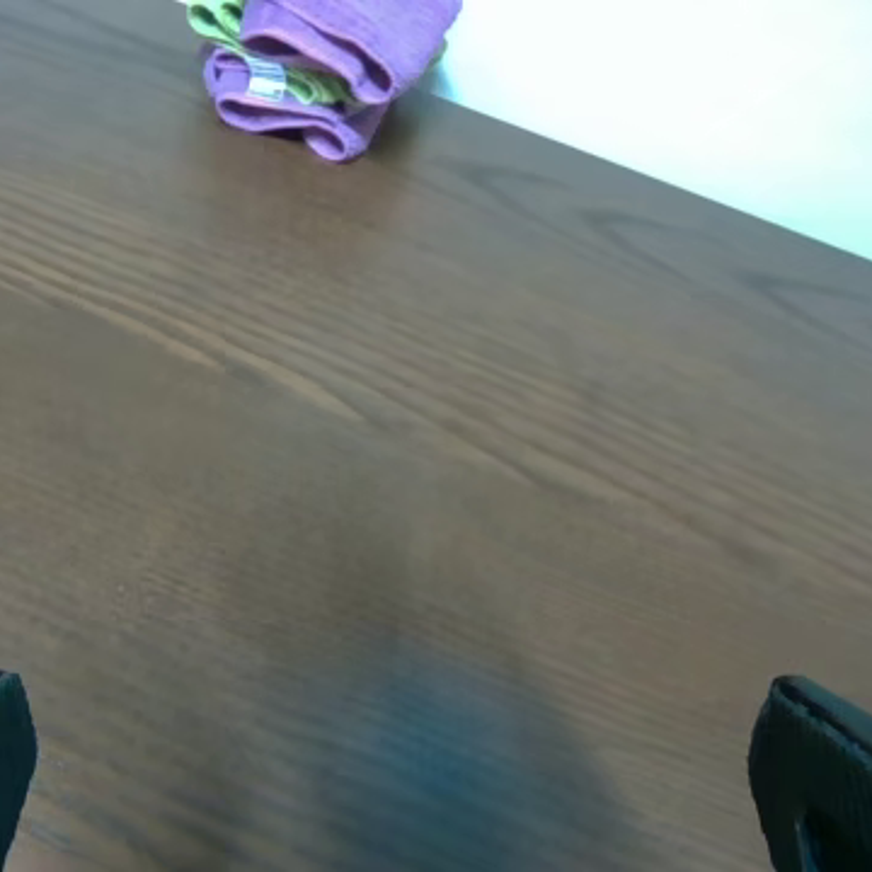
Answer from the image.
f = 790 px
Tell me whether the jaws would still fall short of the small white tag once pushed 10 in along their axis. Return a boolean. True
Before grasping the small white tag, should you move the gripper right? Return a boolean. False
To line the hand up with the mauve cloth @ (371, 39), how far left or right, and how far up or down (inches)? 0 in to the left, 3 in up.
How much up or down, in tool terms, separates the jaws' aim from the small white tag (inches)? 2 in up.
